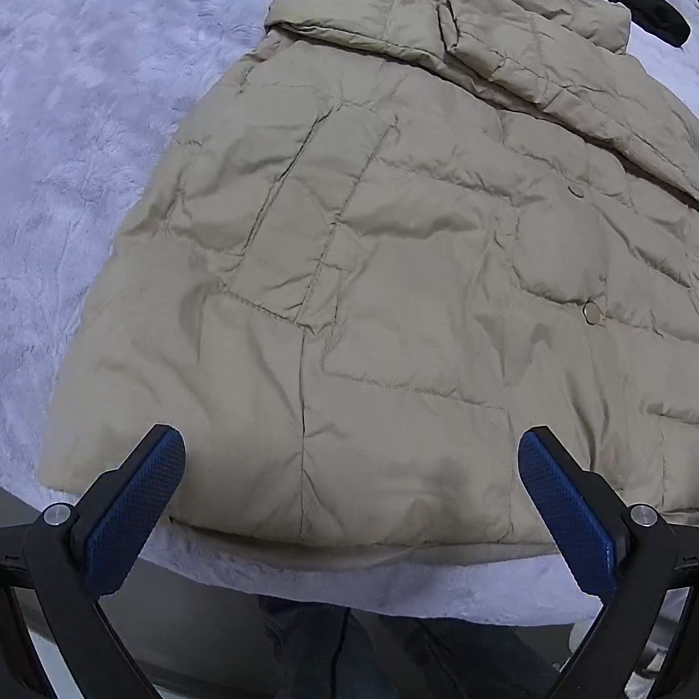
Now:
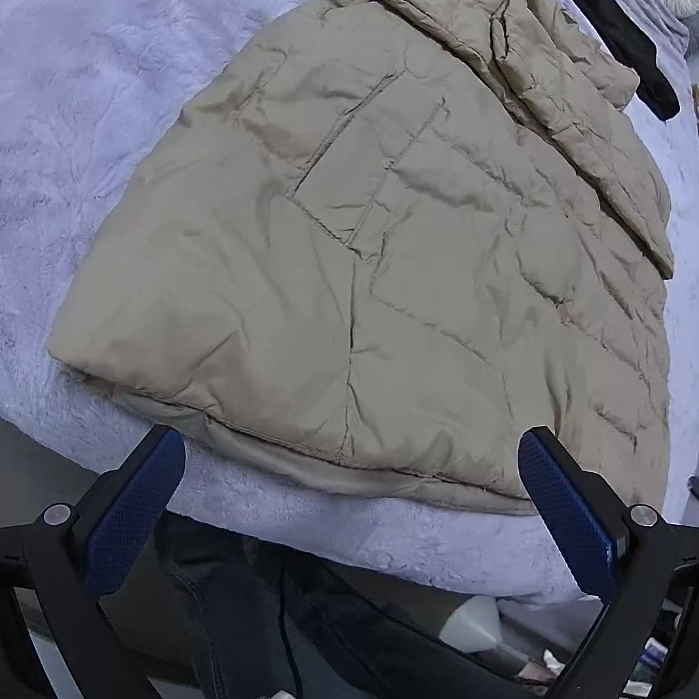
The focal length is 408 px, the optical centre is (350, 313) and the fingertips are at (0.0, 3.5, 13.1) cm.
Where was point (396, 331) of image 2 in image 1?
[355, 403]
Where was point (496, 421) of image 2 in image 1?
[496, 472]
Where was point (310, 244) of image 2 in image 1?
[247, 337]
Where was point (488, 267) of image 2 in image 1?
[476, 295]
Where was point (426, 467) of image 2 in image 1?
[408, 538]
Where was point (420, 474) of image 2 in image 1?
[406, 544]
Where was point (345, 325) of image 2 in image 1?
[294, 412]
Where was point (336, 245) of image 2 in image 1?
[283, 326]
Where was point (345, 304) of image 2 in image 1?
[292, 390]
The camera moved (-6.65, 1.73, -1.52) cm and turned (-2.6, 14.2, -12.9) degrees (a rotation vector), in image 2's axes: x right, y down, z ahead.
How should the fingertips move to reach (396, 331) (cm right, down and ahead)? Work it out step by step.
Match in image 1: (355, 403)
Lens distortion: small
With the camera's turn undone = (355, 403) rotated by (2.6, -14.2, 12.9) degrees = (234, 374)
Shift in x = 234 − 396 = -162 px
Pixels from centre = 234 − 350 = -116 px
Depth = (focal length × move right − pixels from centre × move ahead) / shift = (408 × (-6.65) − (-116) × (-1.52)) / (-162) = (-2713.2 − 176.32) / (-162) = -2889.52 / (-162) = 17.8 cm
Right of the camera = (x − centre x) × depth / focal length = (396 − 350) × 17.8 / 408 = 2.0 cm
Down from the camera = (y − centre y) × depth / focal length = (331 − 313) × 17.8 / 408 = 0.8 cm
Offset = (right, down, depth) − fingertips = (2.0, 0.8, 17.8) − (0.0, 3.5, 13.1) = (2.0, -2.7, 4.7) cm
Between the fingers? no
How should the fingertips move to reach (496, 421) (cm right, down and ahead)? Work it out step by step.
Match in image 1: (496, 472)
Lens distortion: large, but it mostly cancels out here
With the camera's turn undone = (496, 472) rotated by (2.6, -14.2, 12.9) degrees = (354, 460)
Shift in x = 354 − 496 = -142 px
Pixels from centre = 354 − 350 = 4 px
Depth = (focal length × move right − pixels from centre × move ahead) / shift = (408 × (-6.65) − 4 × (-1.52)) / (-142) = (-2713.2 − (-6.08)) / (-142) = -2707.12 / (-142) = 19.1 cm
Right of the camera ≈ 7.4 cm
Down from the camera ≈ 5.4 cm
Offset = (right, down, depth) − fingertips = (7.4, 5.4, 19.1) − (0.0, 3.5, 13.1) = (7.4, 1.9, 6.0) cm
Between the fingers? no
